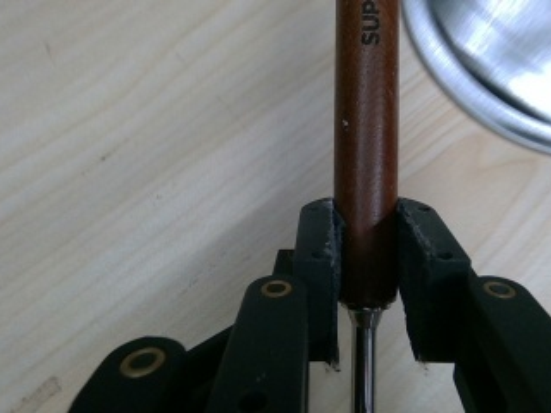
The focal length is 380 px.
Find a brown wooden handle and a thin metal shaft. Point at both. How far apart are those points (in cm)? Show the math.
Brown wooden handle: pixel (365, 66), depth ≈ 9.4 cm
Thin metal shaft: pixel (365, 315), depth ≈ 9.5 cm
Difference across the image ≈ 6.3 cm
Depth difference = 9.5 - 9.4 = 0.1 cm
Straight-line distance = √(difference across the image² + depth difference²) = √(6.3² + 0.1²) = 6.3 cm
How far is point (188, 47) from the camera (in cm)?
15.5
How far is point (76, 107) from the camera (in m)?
0.149
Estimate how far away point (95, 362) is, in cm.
13.1
